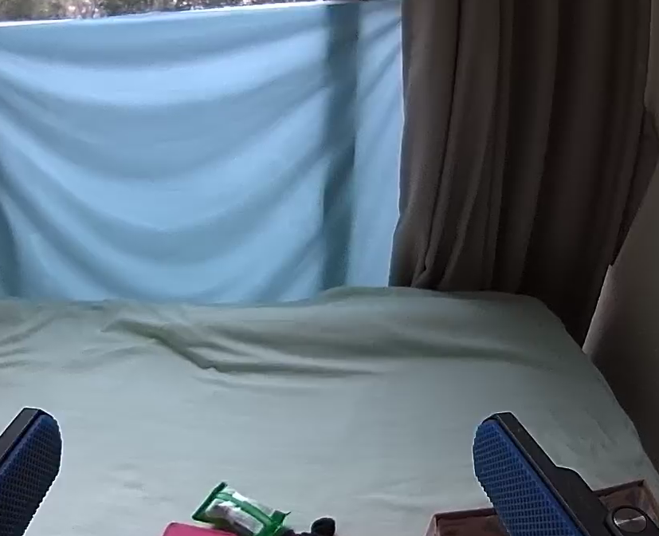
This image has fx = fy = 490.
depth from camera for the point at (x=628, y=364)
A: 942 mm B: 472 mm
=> A
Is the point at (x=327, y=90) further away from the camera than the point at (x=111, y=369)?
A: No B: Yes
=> B
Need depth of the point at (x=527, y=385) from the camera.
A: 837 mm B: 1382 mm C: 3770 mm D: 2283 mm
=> A
